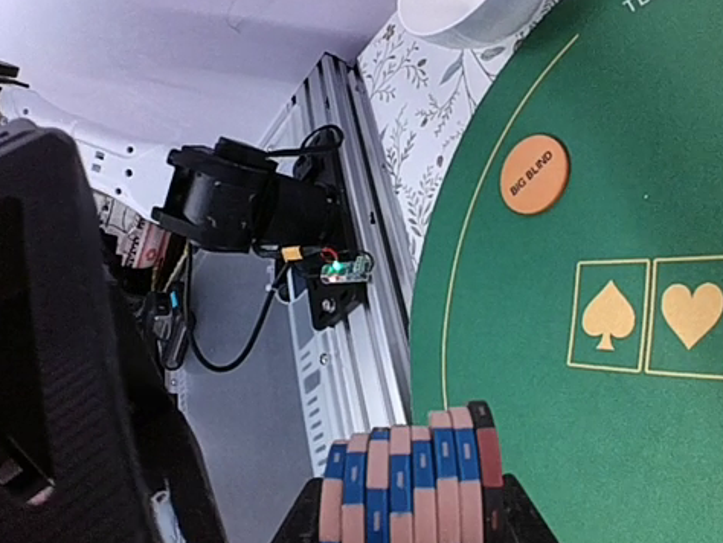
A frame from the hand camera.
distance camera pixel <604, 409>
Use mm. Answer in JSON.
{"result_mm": 231}
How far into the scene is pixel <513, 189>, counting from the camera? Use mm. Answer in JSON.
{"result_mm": 302}
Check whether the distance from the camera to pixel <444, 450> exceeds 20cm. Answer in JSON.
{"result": false}
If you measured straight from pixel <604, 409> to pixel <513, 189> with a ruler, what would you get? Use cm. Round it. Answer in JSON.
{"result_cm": 14}
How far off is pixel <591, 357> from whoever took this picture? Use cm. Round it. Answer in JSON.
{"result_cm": 24}
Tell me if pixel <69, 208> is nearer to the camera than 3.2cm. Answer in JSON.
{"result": false}
